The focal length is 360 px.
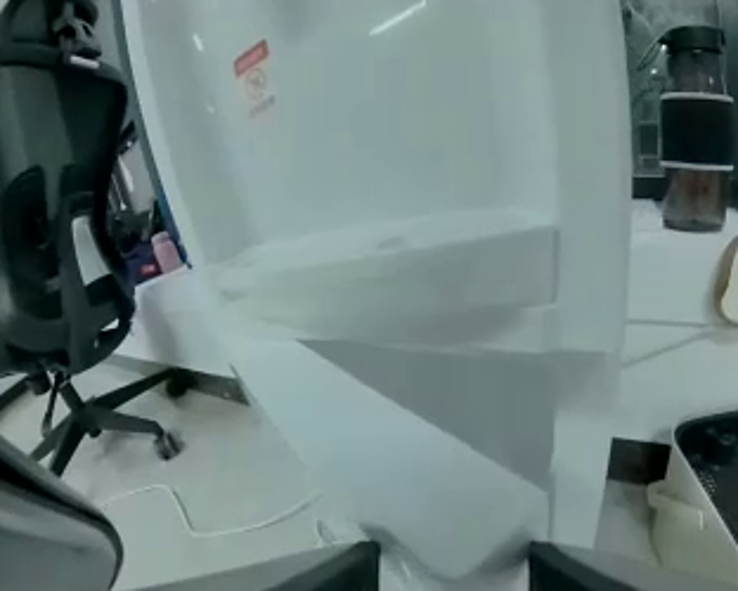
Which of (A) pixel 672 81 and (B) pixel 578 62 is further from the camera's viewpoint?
(A) pixel 672 81

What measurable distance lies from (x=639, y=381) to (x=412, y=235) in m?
0.429

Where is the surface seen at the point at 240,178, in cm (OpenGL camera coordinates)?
(-9.3, 8.4, -26.0)

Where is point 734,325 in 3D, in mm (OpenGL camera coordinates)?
(424, -13, -286)

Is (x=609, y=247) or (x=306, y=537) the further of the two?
(x=306, y=537)

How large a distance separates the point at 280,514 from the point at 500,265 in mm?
647

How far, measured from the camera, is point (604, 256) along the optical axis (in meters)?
0.117

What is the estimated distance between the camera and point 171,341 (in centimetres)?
116.7

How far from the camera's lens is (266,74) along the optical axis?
0.215m

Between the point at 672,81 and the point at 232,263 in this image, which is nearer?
the point at 232,263

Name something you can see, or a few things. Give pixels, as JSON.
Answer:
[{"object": "water dispenser", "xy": [377, 65]}]

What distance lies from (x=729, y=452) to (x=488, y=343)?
0.421m

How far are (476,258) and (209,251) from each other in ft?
0.703

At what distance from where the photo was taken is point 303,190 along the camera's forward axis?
0.229 meters

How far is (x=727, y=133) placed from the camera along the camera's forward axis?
29.3cm

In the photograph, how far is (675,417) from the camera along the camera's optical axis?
0.358 meters

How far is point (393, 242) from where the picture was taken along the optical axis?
0.540ft

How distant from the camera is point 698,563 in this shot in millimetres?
186
